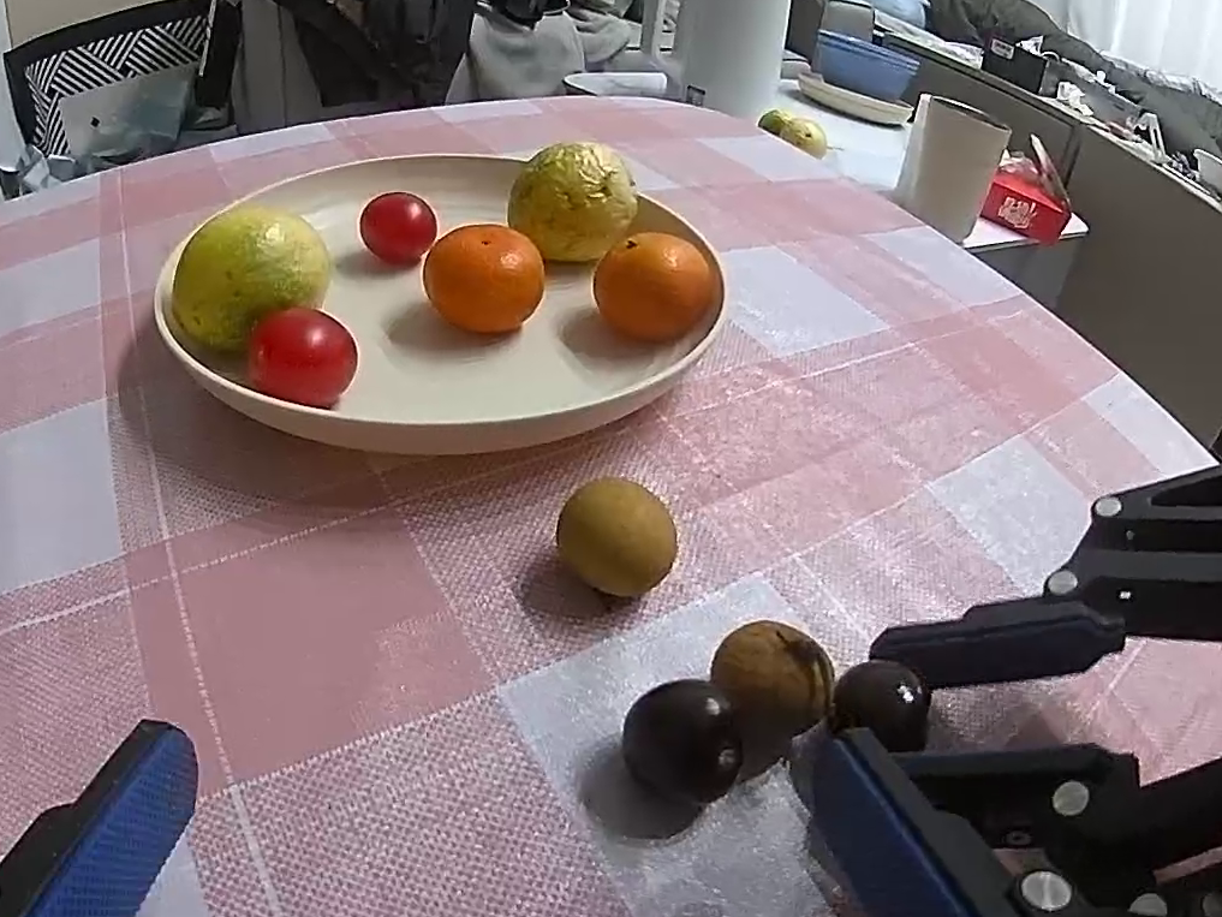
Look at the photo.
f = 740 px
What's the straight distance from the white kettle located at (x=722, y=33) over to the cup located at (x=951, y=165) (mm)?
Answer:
around 342 mm
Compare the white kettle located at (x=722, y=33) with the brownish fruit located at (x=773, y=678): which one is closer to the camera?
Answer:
the brownish fruit
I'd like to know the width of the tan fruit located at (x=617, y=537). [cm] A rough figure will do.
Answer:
around 3 cm
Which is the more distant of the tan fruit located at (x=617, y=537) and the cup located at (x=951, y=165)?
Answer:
the cup
